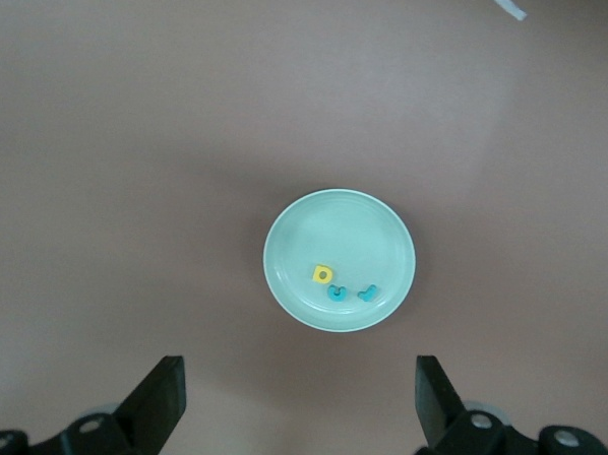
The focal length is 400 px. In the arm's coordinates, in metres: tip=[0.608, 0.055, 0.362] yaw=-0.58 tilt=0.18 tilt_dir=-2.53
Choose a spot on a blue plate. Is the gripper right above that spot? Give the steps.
Blue plate: pixel (342, 234)
Spot straight below the gripper: (335, 194)
Error right in the image ≈ 0.006 m
Error up in the image ≈ -0.056 m
Image right, in the arm's axes = (cos(yaw), sin(yaw)) = (cos(-0.58), sin(-0.58)) = (0.836, -0.548)
Image up, in the arm's axes = (-sin(yaw), cos(yaw)) = (0.548, 0.836)
Move = error right · image right + error up · image up = 0.006 · (0.836, -0.548) + (-0.056) · (0.548, 0.836) = (-0.026, -0.050) m
Goal = tip + move = (0.608, 0.055) + (-0.026, -0.050) = (0.582, 0.005) m
Length of the move = √((-0.026)² + (-0.050)²) = 0.056 m
Lined up (within 0.02 m)? 0.056 ≥ 0.02, so no
